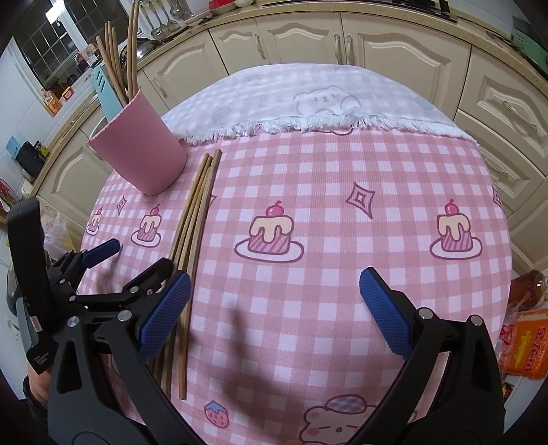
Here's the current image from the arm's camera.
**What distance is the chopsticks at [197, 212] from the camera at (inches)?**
7.7in.

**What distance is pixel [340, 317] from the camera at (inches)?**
4.8in.

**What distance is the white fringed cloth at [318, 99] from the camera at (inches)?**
9.1in.

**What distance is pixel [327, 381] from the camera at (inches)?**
4.0in.

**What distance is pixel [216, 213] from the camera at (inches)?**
7.5in.

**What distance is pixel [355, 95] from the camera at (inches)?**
8.8in.

